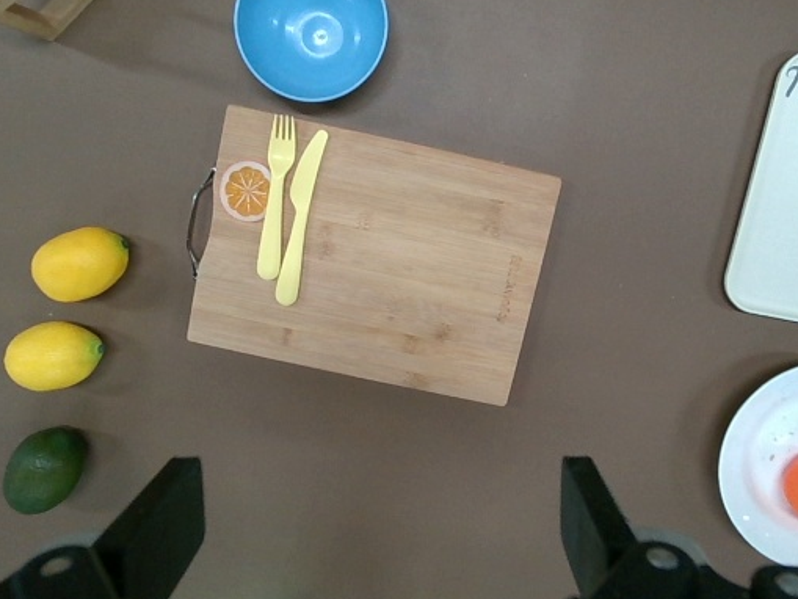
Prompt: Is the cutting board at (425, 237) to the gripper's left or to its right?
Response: Right

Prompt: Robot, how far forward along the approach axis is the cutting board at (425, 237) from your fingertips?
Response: 0.435 m

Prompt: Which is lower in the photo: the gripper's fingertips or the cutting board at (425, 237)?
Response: The gripper's fingertips

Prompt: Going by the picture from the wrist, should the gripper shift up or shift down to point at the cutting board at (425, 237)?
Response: Up

